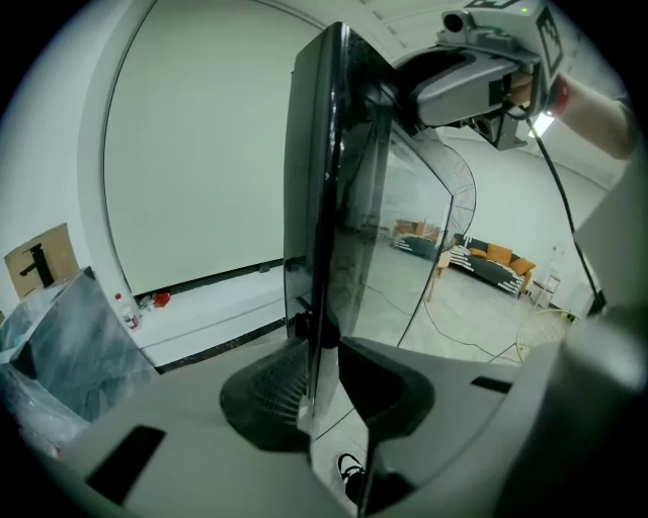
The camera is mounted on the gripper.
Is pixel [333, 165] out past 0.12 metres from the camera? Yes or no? No
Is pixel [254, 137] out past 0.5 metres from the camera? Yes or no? Yes
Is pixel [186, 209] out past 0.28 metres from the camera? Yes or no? Yes
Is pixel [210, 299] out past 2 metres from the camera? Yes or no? No
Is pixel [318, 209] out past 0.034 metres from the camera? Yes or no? Yes
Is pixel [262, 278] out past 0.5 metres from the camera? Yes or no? Yes
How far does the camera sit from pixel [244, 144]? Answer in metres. 0.682 metres
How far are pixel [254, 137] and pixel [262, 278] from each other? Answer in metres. 0.926 metres
